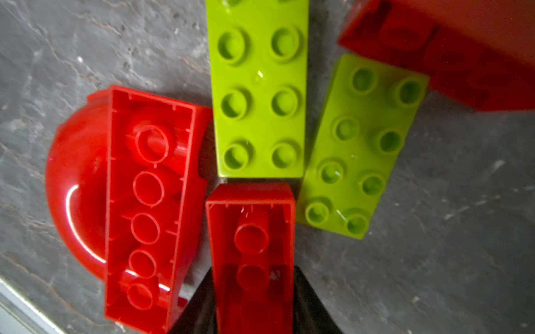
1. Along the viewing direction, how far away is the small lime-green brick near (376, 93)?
approx. 6.6 centimetres
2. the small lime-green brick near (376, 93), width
approx. 3.1 centimetres
